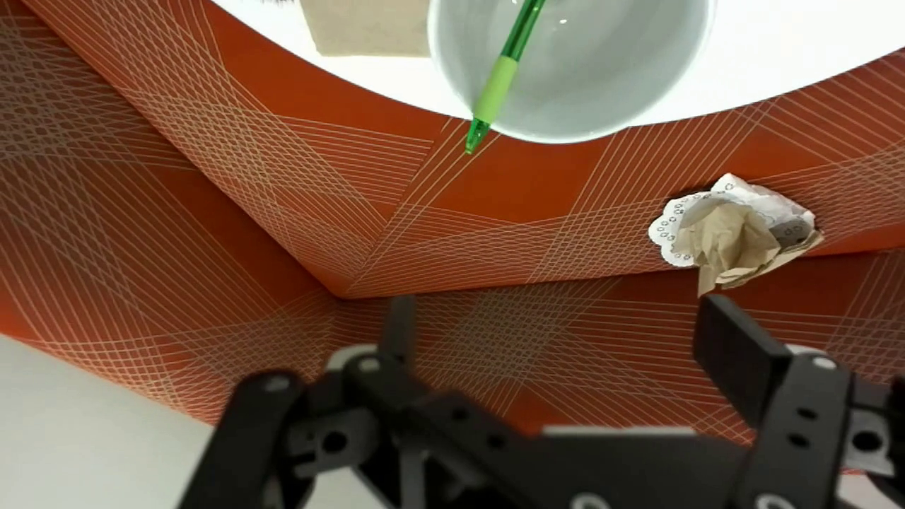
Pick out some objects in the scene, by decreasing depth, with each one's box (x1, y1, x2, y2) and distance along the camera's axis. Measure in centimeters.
- crumpled brown paper: [673, 197, 823, 296]; 83.4 cm
- white paper doily: [648, 173, 814, 267]; 83.1 cm
- white bowl: [428, 0, 716, 144]; 28.8 cm

